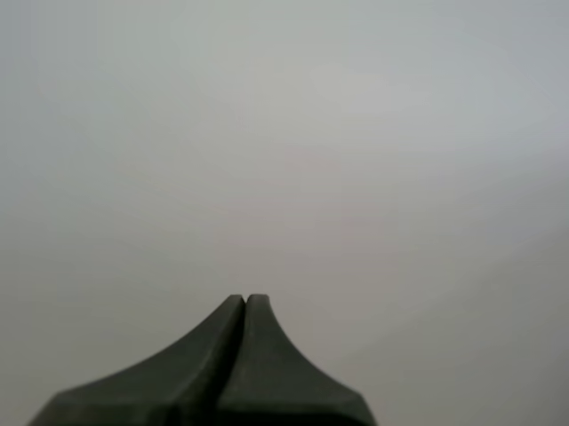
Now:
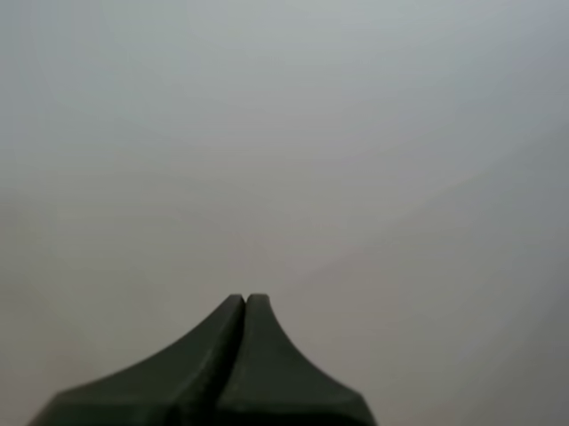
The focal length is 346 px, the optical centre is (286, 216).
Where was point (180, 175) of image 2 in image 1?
[179, 284]
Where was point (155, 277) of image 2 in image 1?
hidden
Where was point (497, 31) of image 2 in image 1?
[463, 170]
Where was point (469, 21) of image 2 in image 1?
[439, 162]
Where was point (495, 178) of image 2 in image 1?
[476, 295]
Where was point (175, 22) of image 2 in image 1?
[190, 154]
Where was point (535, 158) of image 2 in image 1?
[510, 277]
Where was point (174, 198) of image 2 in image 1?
[172, 306]
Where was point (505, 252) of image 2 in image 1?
[494, 368]
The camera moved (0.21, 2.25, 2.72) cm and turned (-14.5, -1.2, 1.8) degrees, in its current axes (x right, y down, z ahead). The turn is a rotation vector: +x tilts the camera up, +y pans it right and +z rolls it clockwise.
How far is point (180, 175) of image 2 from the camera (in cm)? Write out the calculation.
Same point in image 1: (179, 284)
Lens distortion: small
With the camera's turn undone = (179, 284) rotated by (14.5, 1.2, -1.8) degrees = (190, 199)
Disparity in y = 199 - 175 = 24 px
Pixels from centre = 199 - 216 = -17 px
Depth = (focal length · move down - pixels from centre · move ahead) / disparity = (346 · 2.25 - (-17) · 2.72) / 24 = (778.5 - (-46.24)) / 24 = 824.74 / 24 = 34.4 cm
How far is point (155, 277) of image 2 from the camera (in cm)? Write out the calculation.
Same point in image 1: hidden, so can't triangulate
Depth by eye ≈ 36.5 cm
